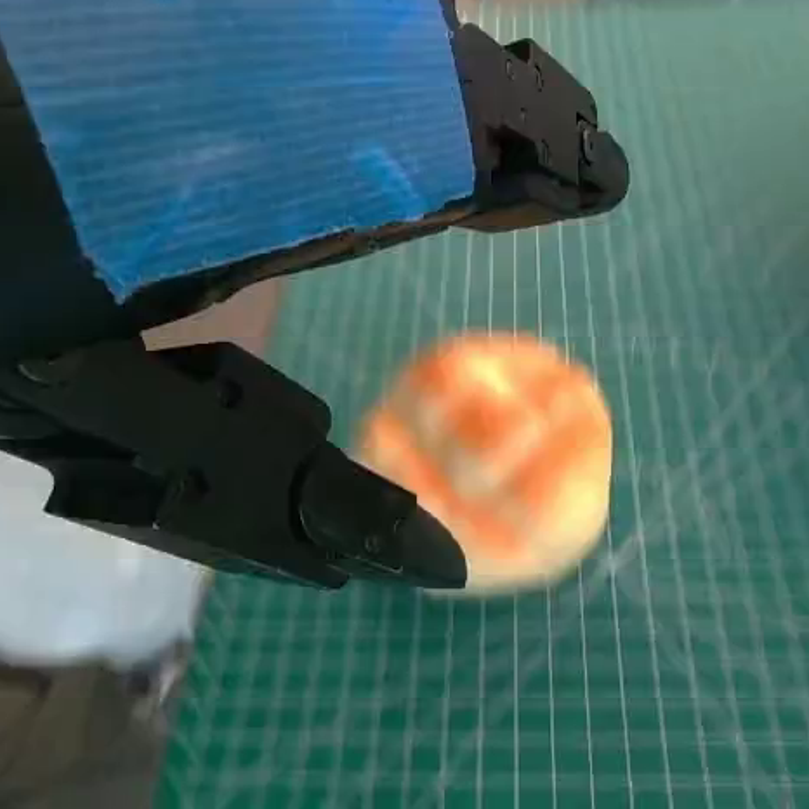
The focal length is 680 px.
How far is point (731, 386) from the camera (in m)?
0.231
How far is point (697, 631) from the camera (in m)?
0.187
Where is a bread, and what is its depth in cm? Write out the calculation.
Pixel: (490, 427)
Endpoints: (425, 354), (586, 555)
Apparent size = sqrt((586 - 425)^2 + (555 - 354)^2) = 258 px
Actual size ≈ 7.0 cm
Depth = focal length * actual size / apparent size = 680 * 7.0 / 258 = 18.4 cm
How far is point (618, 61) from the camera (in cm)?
34.2
